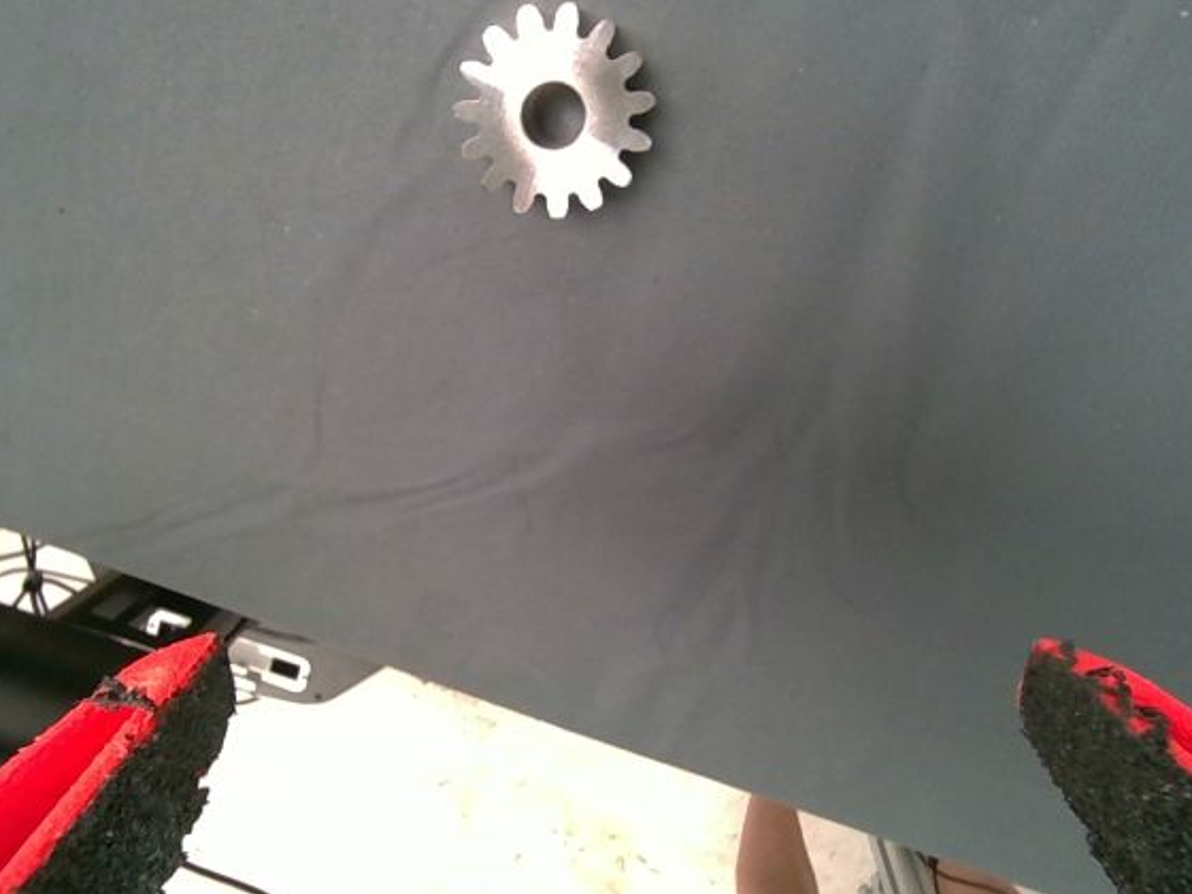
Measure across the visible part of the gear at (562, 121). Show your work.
Real size ≈ 4.8 cm
Edges: (485, 31), (618, 186)
Apparent size = √((618 − 485)² + (186 − 31)²) = 204 px
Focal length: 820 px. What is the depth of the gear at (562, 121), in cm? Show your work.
Distance = focal length × real size / apparent size = 820 × 4.8 / 204 = 19.3 cm
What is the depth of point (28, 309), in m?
0.27
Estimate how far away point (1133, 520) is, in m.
0.27
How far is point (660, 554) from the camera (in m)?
0.29
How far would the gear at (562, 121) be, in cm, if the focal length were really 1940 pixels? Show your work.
Distance = focal length × real size / apparent size = 1940 × 4.8 / 204 = 45.6 cm
